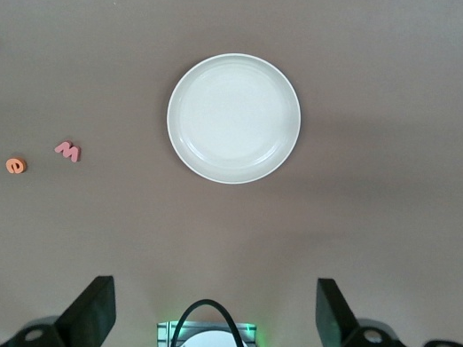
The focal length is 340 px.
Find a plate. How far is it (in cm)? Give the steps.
Position in the image: (234, 110)
Edge pixels: (167, 118), (300, 118)
Apparent size = 300 - 167 = 133 px
Real size ≈ 19.8 cm
Distance = focal length × real size / apparent size = 340 × 19.8 / 133 = 50.6 cm
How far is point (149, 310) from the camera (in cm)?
66.1
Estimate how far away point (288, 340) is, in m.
0.711
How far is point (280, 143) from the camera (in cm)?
54.0
